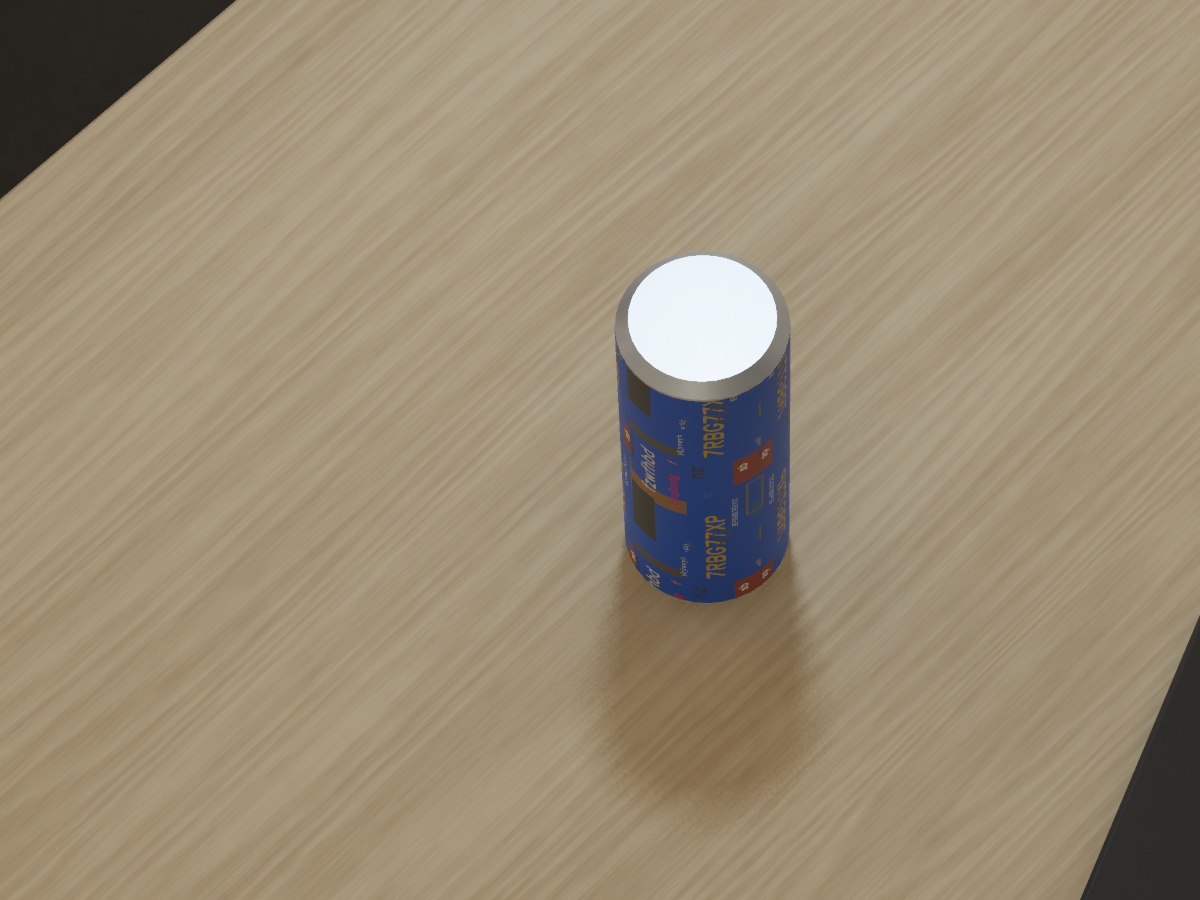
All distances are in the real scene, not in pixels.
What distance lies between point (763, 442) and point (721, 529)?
0.144 feet

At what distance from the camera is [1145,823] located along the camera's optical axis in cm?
156.5

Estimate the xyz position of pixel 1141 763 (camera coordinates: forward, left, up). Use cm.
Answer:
(157.6, -17.0, -9.8)

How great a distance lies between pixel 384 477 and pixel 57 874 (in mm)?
174

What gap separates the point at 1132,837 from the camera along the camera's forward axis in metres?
1.562

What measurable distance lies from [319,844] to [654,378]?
192 mm

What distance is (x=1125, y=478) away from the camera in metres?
1.638

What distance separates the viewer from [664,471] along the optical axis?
1.548 meters

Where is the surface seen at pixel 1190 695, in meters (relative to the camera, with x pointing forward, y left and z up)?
(1.587, -0.186, -0.077)

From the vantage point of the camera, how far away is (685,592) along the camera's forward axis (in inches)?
63.35

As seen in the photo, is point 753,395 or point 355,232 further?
point 355,232

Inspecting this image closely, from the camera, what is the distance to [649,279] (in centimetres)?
152.3

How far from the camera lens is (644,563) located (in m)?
1.609

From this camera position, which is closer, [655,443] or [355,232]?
[655,443]

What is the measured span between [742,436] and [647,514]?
0.063m

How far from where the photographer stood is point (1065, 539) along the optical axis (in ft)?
5.337
